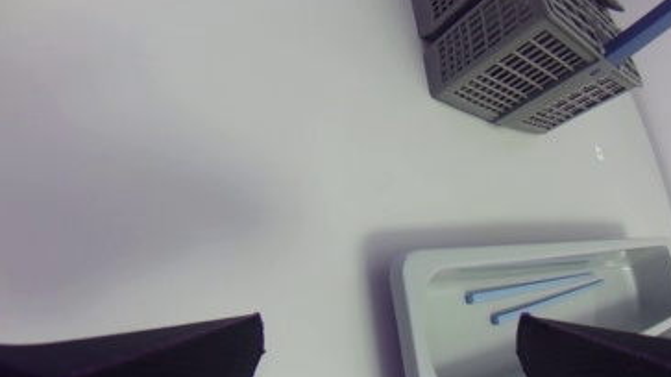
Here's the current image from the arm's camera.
In camera coordinates, the spot at pixel (463, 230) has a depth of 27.9 cm.
The 3D distance between the spot at pixel (496, 254) and the basket located at (514, 17) comes to 15.5 cm.
How much farther the spot at pixel (459, 97) is than the basket located at (514, 17) from the camera: 6.4 cm.
The spot at pixel (496, 254) has a depth from the camera of 22.9 cm.
